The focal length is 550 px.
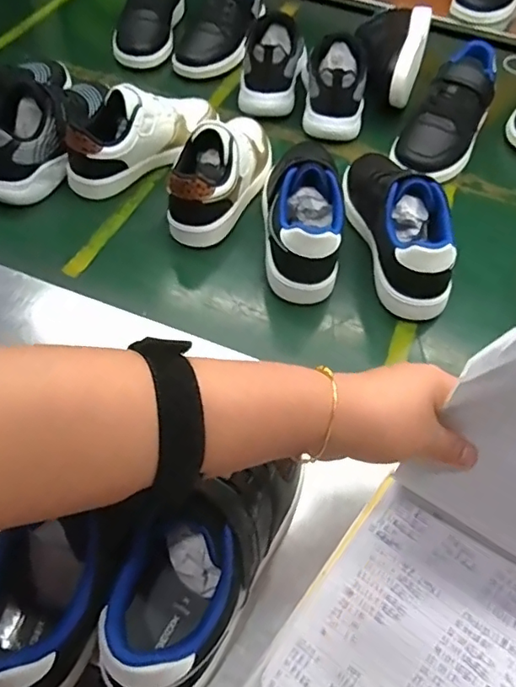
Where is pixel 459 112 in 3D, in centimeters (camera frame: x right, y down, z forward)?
(24.8, -28.6, 68.2)

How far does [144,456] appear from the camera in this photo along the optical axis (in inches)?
9.07

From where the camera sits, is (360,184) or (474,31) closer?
(360,184)

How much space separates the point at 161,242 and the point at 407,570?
45.2 cm

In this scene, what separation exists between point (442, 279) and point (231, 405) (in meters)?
0.370

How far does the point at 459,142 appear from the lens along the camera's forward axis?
69.9 cm

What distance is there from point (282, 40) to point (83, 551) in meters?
0.690

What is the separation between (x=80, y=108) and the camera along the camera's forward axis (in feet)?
2.143

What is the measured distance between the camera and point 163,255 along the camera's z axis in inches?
26.36

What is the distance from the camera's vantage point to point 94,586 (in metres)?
0.316

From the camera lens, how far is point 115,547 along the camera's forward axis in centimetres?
32.4

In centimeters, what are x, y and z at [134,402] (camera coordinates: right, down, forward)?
(-4.9, 2.3, 22.1)

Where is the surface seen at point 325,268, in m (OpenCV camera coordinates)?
(0.068, -0.076, 0.556)

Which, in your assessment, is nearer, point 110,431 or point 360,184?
point 110,431

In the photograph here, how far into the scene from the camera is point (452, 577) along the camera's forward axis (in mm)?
399

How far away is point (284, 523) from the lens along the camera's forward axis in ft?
1.328

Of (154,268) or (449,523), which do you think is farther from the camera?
(154,268)

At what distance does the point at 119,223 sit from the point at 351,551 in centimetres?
44.3

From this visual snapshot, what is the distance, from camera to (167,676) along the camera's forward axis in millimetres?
299

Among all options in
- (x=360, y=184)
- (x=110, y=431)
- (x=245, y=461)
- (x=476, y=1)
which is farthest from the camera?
(x=476, y=1)

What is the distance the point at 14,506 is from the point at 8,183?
50.8 cm

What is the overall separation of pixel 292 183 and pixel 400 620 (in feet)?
1.321

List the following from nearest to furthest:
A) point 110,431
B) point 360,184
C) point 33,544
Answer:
point 110,431 → point 33,544 → point 360,184
